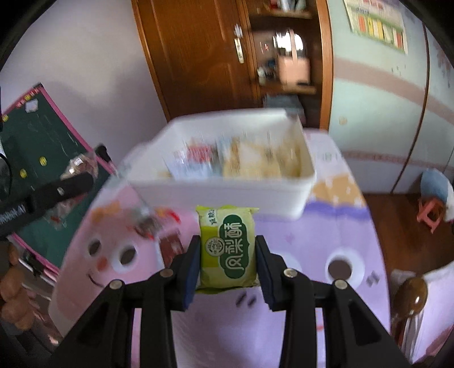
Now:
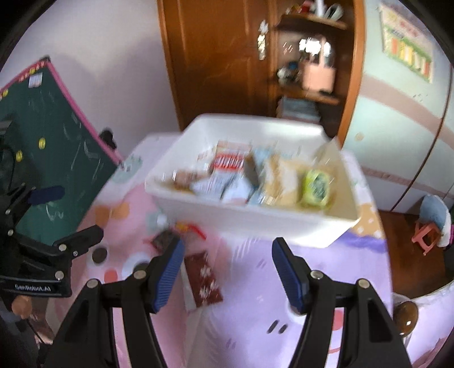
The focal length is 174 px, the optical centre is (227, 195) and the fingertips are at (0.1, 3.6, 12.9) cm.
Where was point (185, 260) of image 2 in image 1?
[160, 240]
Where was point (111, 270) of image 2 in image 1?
[102, 258]
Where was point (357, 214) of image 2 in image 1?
[314, 172]
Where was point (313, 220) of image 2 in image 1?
[273, 188]
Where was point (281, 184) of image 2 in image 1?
[242, 162]
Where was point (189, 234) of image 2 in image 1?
[165, 218]
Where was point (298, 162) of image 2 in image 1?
[265, 145]
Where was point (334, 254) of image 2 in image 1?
[307, 225]
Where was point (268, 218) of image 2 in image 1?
[231, 191]
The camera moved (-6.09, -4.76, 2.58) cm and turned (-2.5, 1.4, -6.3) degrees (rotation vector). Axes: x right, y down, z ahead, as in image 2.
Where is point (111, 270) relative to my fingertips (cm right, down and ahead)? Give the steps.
In image 1: (102, 258)
Lens distortion: too large to triangulate
Estimated depth ≈ 23.6 cm
Right of the camera ≈ -20.7 cm
Down from the camera ≈ 13.5 cm
From the fingertips = (right, down, depth) - fingertips = (-20.7, 13.5, 23.6) - (0.1, 3.6, 12.9) = (-20.8, 9.9, 10.7) cm
Between the fingers? no
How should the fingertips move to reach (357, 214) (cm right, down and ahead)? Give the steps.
In image 1: (314, 172)
Lens distortion: too large to triangulate
Estimated depth ≈ 18.0 cm
Right of the camera ≈ 17.0 cm
Down from the camera ≈ 2.6 cm
From the fingertips = (right, down, depth) - fingertips = (17.0, 2.6, 18.0) - (0.1, 3.6, 12.9) = (16.9, -1.0, 5.1) cm
Between the fingers? no
